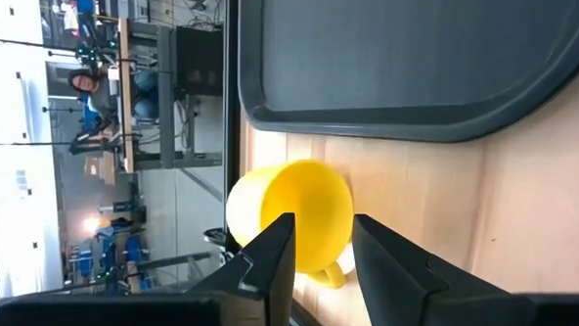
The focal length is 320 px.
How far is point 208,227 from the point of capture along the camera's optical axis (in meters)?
3.355

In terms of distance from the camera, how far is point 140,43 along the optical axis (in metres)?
2.321

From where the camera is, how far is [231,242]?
1.537 feet

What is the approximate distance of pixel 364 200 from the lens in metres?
0.249

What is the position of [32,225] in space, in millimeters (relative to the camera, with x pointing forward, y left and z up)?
(4051, 3283, -802)

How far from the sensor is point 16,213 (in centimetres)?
395.3

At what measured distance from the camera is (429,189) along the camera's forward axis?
7.83 inches

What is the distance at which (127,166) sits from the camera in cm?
250.4

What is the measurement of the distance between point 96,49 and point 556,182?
301.9 centimetres

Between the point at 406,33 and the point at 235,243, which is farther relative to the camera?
the point at 235,243

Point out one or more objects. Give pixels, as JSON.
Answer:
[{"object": "cup", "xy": [317, 212]}]

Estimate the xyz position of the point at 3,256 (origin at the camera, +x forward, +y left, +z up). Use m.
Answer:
(3.882, 3.505, -1.153)

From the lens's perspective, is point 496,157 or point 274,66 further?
point 274,66

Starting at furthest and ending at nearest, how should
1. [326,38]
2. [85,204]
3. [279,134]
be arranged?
[85,204] → [279,134] → [326,38]

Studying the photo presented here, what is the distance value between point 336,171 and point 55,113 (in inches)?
187.39

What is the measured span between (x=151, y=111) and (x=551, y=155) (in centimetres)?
275.9

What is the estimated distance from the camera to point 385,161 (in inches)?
8.98

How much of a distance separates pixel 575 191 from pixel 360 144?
0.136m
